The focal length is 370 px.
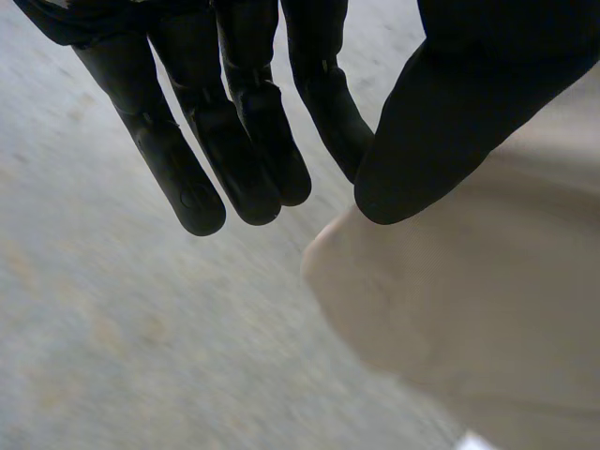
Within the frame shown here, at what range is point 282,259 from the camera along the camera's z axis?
583 mm

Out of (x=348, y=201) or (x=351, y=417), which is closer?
(x=351, y=417)

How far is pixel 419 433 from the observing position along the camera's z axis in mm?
535

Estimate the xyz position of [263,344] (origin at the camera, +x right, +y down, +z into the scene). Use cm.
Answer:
(-5.4, 17.0, 53.6)

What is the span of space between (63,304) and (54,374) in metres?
0.091

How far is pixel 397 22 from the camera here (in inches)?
31.56

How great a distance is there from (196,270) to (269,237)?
12.3 cm

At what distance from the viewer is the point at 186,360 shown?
1.675 ft

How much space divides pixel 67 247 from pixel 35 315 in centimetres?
9.9

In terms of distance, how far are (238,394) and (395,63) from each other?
2.254ft

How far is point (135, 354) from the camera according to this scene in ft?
1.645

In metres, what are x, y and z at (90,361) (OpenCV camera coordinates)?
(-0.282, 0.179, 0.489)

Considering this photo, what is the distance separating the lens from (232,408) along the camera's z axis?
0.502 meters

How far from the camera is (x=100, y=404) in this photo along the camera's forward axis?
47.5 centimetres

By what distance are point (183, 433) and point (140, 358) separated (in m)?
0.115

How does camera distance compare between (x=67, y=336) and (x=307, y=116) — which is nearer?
(x=67, y=336)

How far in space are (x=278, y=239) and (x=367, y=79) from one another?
1.262ft

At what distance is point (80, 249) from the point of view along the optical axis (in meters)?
0.531

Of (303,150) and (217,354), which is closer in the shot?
(217,354)

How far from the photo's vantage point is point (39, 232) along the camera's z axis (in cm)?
52.9

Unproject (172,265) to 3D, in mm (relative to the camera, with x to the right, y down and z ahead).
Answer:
(-192, 56, 548)
